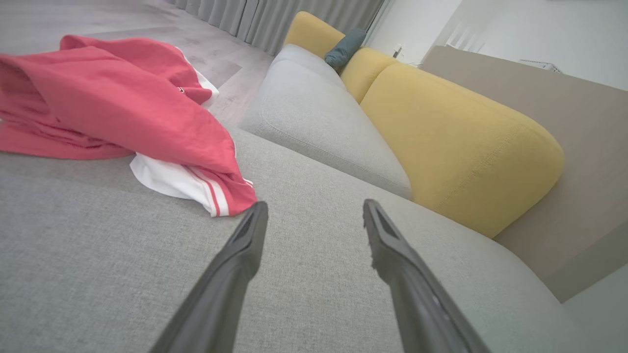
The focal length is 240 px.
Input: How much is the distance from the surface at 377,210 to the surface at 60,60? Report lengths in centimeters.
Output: 35.5cm
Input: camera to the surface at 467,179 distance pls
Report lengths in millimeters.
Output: 689mm
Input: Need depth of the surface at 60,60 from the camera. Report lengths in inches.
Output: 9.3in
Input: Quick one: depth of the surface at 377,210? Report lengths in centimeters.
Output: 9.8cm
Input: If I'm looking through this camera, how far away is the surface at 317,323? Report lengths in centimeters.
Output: 21.1cm
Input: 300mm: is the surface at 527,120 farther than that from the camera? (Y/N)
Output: Y
